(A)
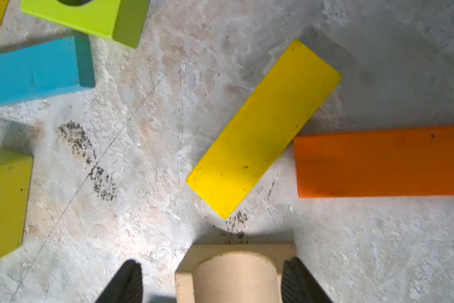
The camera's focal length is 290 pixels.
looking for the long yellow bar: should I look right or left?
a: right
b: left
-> a
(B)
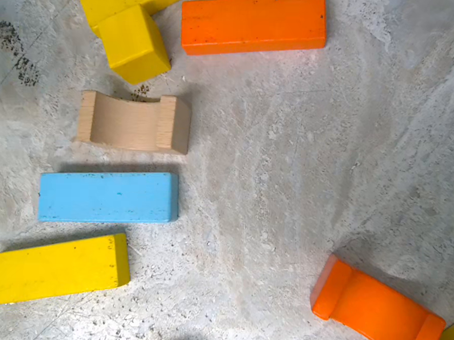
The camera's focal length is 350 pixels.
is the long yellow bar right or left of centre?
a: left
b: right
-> a
